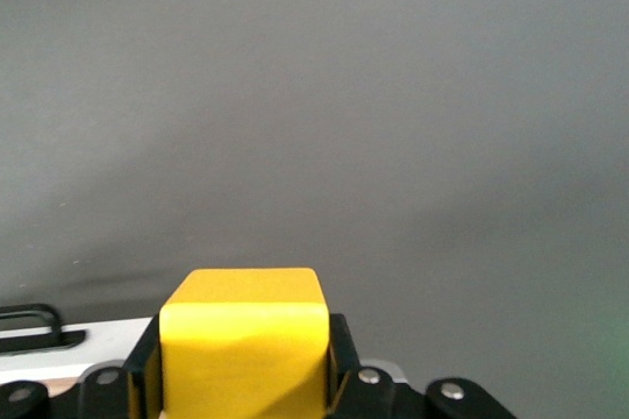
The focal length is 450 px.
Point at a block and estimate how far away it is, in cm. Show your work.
Location: (244, 333)
Opposite edges: (163, 364), (326, 364)
Size in the image = 326 - 163 = 163 px
Real size ≈ 4.9 cm
Distance = focal length × real size / size in the image = 450 × 4.9 / 163 = 13.5 cm
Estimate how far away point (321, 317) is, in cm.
13.6
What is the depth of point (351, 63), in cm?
49.1
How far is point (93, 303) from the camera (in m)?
0.518
